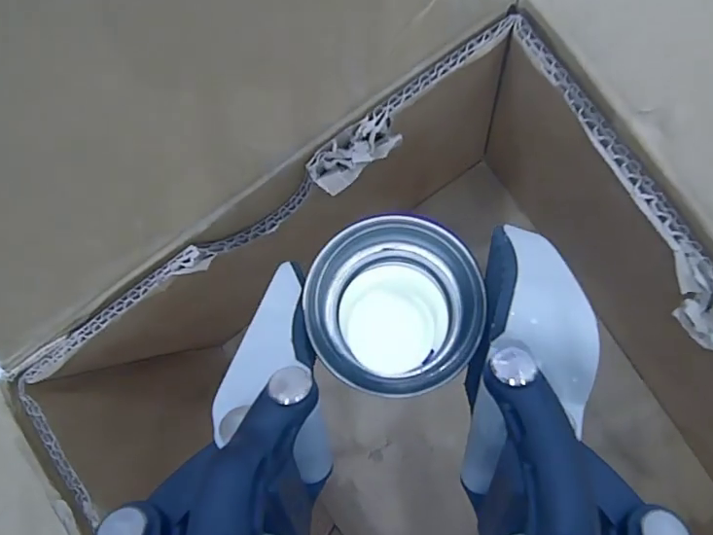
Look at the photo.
Q1. To be centred horizontally in the shot, must the box near (150,15) move to the right or to the left? Return JSON.
A1. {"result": "right"}

Q2. Moving the box near (150,15) horizontally to reach the can near (396,289): right or left? Return JSON.
A2. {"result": "right"}

Q3. Quick check: is the can near (396,289) more than 2 centimetres wide? Return JSON.
A3. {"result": true}

Q4. When the box near (150,15) is moved to the can near (396,289), is the motion up or down in the image? Return JSON.
A4. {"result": "down"}

